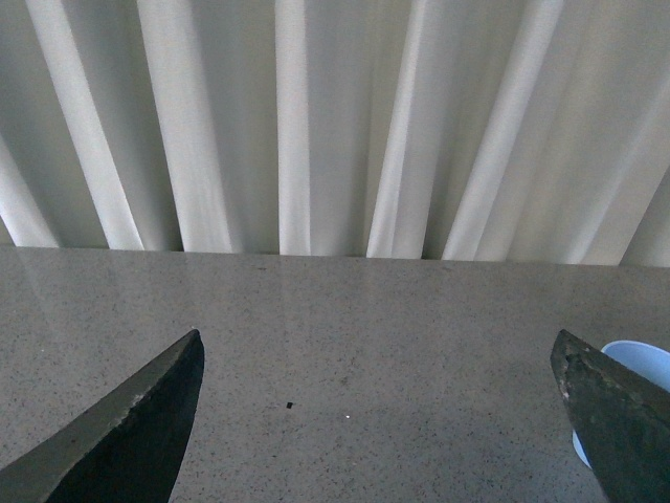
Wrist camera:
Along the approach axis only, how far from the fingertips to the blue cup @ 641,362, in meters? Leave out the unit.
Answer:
0.179
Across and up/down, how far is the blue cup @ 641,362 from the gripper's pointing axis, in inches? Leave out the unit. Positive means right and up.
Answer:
(9.8, -7.1)
